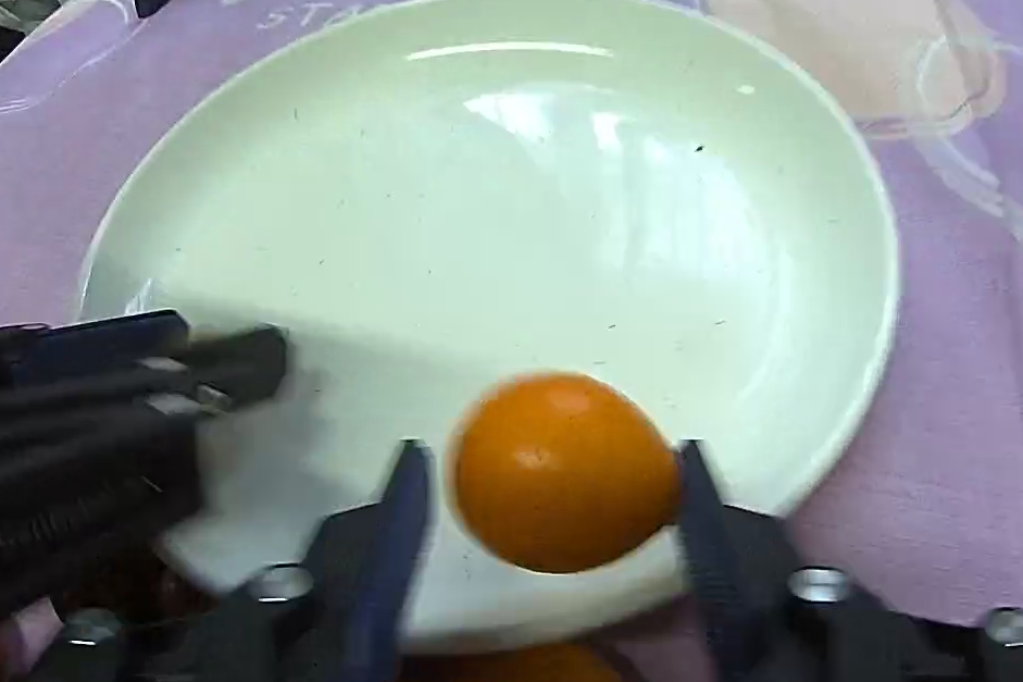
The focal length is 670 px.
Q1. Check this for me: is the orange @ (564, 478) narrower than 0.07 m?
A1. yes

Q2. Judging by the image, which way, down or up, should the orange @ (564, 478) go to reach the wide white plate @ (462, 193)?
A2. up

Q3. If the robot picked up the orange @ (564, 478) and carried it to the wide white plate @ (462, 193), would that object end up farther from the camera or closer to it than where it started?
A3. farther

